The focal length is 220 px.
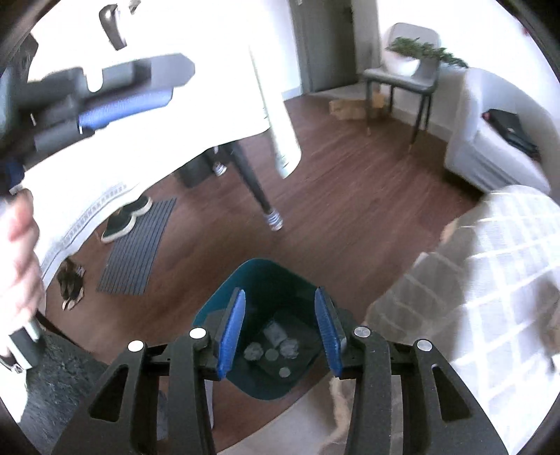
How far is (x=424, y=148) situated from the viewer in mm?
1054

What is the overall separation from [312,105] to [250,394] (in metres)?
2.011

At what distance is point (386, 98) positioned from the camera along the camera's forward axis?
123.7 cm

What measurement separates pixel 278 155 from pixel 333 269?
0.405m

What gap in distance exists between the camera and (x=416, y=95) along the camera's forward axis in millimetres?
1049

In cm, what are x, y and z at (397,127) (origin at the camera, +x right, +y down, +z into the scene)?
(84.7, -77.7, 123.6)

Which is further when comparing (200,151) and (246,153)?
(246,153)

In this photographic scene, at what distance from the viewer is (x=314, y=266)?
2.339 ft

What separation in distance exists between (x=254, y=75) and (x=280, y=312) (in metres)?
0.623

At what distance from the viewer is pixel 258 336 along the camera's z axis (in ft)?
1.894

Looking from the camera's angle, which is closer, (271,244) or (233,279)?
(233,279)

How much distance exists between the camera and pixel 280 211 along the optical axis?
89.3cm

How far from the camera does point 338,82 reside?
1.947 m

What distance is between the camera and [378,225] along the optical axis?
0.769 m

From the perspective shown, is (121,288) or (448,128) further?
(448,128)

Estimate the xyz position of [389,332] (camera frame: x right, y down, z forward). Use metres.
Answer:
(0.162, 0.143, 0.265)

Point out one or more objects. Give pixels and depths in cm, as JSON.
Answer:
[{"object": "teal bin", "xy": [266, 268], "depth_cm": 43.5}, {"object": "crumpled trash", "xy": [289, 348], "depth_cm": 52.8}, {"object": "doormat", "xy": [140, 245], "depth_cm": 90.7}]

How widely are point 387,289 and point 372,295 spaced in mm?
56
